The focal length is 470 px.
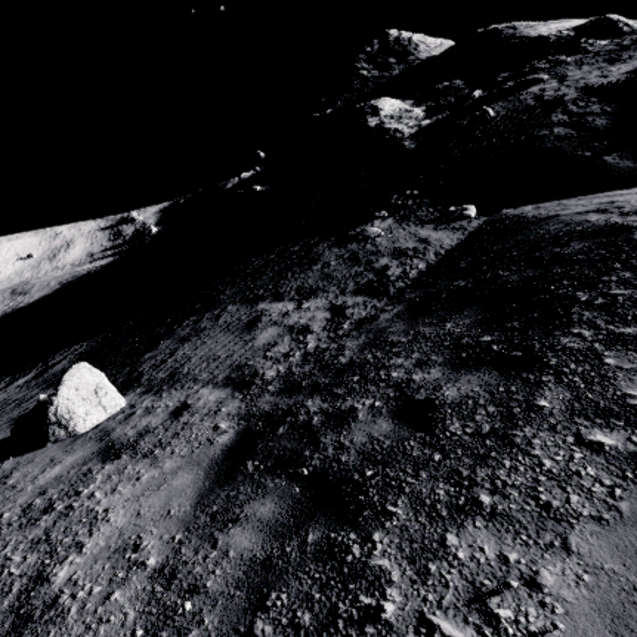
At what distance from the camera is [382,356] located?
20.0 feet

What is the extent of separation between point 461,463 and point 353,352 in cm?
357

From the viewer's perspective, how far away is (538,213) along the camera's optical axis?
35.7 ft

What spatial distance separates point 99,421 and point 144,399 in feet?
2.85

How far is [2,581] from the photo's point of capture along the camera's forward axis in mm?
3808

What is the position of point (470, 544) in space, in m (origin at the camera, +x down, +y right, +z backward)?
(1.24, 0.82, -2.57)

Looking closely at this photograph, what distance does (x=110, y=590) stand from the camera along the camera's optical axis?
10.9 ft

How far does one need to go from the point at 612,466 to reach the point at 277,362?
5.42 m

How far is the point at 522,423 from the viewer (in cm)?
347

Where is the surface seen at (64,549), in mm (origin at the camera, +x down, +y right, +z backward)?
(2113, -2328, -4050)

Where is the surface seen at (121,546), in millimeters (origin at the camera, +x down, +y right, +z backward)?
(1964, -1697, -3850)

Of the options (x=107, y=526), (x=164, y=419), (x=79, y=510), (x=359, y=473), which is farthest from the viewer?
(x=164, y=419)

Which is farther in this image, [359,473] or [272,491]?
[272,491]

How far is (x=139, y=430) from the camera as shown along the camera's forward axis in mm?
6691

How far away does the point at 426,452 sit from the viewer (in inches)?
141

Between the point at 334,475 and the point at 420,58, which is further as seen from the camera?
the point at 420,58

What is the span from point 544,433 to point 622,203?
8.04 meters

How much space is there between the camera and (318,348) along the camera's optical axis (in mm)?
7870

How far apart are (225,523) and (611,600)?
8.61 feet

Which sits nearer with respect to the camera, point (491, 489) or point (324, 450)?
point (491, 489)

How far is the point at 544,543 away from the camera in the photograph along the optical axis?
2.45m

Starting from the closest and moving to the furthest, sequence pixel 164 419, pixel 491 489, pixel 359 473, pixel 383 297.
pixel 491 489 < pixel 359 473 < pixel 164 419 < pixel 383 297

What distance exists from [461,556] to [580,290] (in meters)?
4.01
